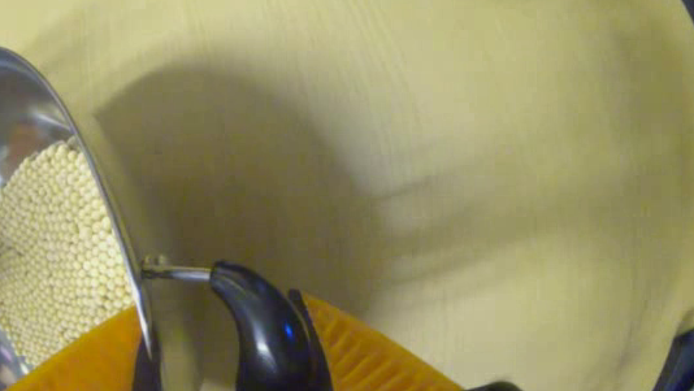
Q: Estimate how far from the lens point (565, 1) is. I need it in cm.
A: 21.4 centimeters
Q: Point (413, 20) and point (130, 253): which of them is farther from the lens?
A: Point (413, 20)
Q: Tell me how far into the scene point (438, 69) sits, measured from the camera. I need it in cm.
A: 23.2 centimeters
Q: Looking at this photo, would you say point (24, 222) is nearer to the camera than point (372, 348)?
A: No
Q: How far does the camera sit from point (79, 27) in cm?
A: 28.2 centimeters
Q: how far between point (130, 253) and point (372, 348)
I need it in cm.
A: 7.8 centimeters
